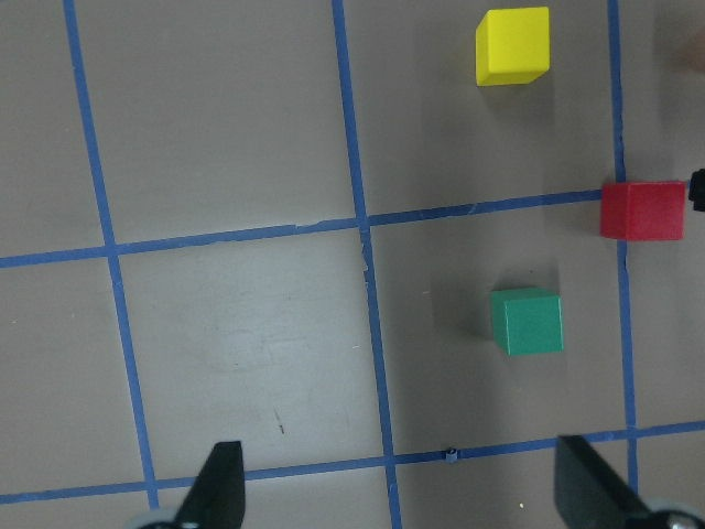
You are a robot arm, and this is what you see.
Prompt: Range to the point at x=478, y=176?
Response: 47.3 centimetres, roughly.

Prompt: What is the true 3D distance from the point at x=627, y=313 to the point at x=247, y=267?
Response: 36.7 centimetres or so.

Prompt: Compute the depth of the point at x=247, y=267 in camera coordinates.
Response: Close to 48.5 centimetres.

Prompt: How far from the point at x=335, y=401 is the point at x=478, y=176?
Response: Looks like 25.6 centimetres.

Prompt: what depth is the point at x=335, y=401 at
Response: 50.2 centimetres, roughly.

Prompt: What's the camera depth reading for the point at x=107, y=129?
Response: Its depth is about 46.8 centimetres.

